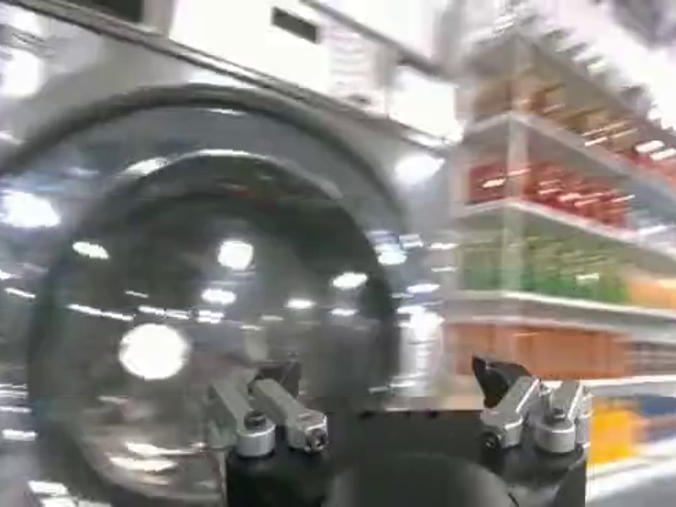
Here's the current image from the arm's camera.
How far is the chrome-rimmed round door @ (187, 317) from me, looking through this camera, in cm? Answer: 57.1 centimeters
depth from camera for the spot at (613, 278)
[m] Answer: 2.087 meters
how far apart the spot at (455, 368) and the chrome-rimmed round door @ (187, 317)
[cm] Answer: 145.1 centimeters
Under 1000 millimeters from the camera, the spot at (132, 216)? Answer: yes
